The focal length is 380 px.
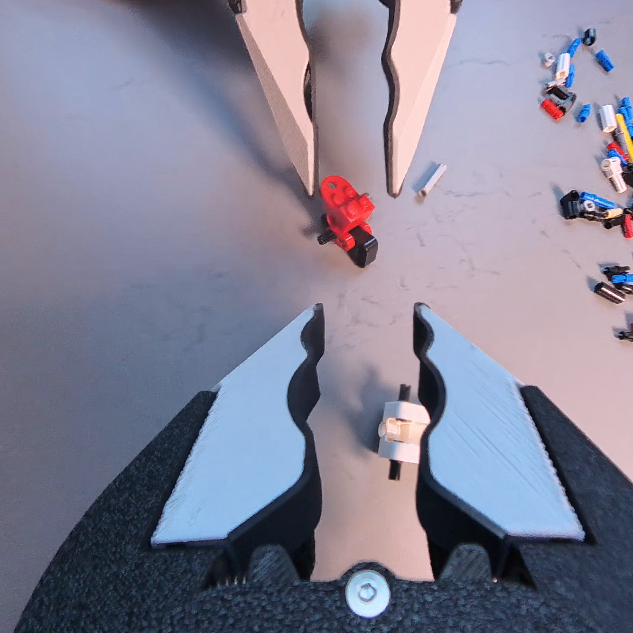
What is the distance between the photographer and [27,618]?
0.185 feet

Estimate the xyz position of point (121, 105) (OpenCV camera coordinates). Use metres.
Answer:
(-0.087, -0.096, 0.202)

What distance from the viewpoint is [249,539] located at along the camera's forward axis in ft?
0.206

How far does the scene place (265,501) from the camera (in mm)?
67

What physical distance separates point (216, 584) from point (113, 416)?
117mm

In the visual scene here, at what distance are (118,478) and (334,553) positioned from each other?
0.109 metres

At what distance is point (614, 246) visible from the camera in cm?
21.8

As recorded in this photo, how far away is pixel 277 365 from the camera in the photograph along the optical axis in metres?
0.104

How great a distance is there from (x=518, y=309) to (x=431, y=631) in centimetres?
18.6

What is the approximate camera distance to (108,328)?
169 millimetres

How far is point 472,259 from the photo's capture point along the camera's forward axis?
202 mm

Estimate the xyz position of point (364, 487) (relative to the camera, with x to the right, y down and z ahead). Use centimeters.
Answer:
(2.2, 7.5, 15.9)

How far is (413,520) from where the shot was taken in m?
0.156

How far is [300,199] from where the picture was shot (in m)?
0.199

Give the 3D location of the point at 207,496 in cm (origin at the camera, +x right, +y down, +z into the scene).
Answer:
(-1.9, 3.2, 7.0)

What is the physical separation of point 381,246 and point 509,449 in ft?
0.460
